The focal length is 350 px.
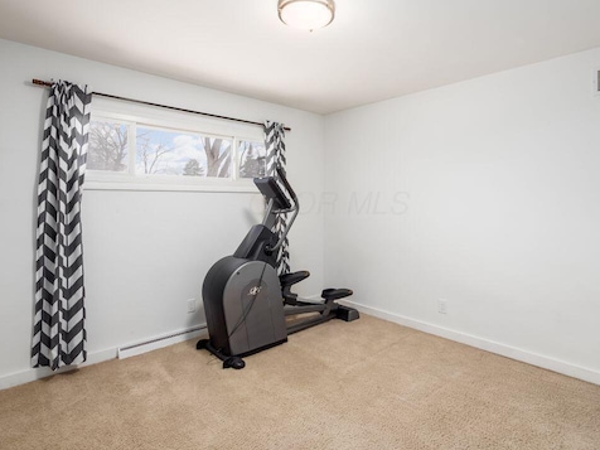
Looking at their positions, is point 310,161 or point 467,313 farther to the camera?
point 310,161

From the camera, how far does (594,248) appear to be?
7.73 ft

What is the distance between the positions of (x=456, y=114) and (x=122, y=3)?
2731 millimetres

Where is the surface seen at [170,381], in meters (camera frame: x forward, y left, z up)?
(2.67, 0.91, -1.11)

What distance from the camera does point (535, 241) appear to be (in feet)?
8.72

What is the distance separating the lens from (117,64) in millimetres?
2932

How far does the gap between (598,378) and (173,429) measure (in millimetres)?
2841

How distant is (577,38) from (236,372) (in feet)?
11.2

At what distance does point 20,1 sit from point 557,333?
415 centimetres

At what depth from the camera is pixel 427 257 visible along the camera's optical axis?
11.2 feet

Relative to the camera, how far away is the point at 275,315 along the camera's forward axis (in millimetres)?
3188

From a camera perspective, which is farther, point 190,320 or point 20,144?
point 190,320

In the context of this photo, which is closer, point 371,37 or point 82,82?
point 371,37

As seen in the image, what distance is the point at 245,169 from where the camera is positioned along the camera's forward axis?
3.84 m

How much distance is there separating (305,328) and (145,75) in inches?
111

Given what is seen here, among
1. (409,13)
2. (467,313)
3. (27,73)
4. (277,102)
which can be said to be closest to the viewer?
(409,13)

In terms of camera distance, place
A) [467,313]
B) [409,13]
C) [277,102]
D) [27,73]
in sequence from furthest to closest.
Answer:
[277,102] → [467,313] → [27,73] → [409,13]

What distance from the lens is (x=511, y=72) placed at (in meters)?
2.70

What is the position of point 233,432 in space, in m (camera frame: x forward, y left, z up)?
(2.06, 0.35, -1.15)

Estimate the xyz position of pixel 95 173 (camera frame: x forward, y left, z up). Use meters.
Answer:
(2.92, 1.63, 0.43)

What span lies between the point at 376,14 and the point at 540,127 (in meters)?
1.64

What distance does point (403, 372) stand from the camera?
2666 millimetres

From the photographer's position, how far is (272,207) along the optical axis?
3567mm
